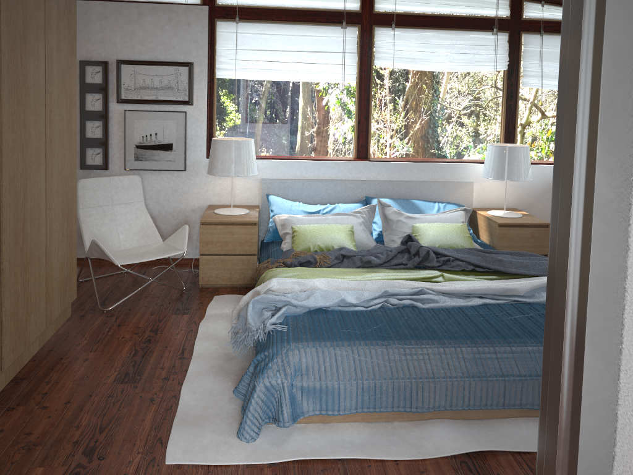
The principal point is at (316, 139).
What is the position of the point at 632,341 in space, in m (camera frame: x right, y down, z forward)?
(0.38, 0.24, 0.65)

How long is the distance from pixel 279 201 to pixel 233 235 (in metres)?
0.56

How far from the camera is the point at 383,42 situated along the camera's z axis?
15.7ft

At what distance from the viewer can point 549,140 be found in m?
5.00

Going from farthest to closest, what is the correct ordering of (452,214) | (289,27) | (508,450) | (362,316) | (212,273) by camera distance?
1. (289,27)
2. (452,214)
3. (212,273)
4. (362,316)
5. (508,450)

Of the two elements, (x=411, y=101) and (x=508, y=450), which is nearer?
(x=508, y=450)

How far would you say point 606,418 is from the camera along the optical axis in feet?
2.19

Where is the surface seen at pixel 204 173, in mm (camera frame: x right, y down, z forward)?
(-951, 289, 4597)

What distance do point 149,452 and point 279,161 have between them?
2.74m

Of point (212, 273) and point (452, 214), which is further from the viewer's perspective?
point (452, 214)

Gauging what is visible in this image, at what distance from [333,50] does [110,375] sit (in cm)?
306

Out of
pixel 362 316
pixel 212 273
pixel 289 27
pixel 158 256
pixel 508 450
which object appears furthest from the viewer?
pixel 289 27

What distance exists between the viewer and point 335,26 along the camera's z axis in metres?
4.72

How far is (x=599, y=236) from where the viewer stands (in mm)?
650

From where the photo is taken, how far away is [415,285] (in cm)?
303

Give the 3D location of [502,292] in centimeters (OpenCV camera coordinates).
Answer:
(106, 86, 306)

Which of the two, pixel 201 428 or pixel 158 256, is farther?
pixel 158 256

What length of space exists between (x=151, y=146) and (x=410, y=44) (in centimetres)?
241

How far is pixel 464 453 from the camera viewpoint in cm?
218

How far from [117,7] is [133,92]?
28.0 inches

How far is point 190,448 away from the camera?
2146 mm

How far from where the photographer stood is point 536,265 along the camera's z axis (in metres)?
3.35

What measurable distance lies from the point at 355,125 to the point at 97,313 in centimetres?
253
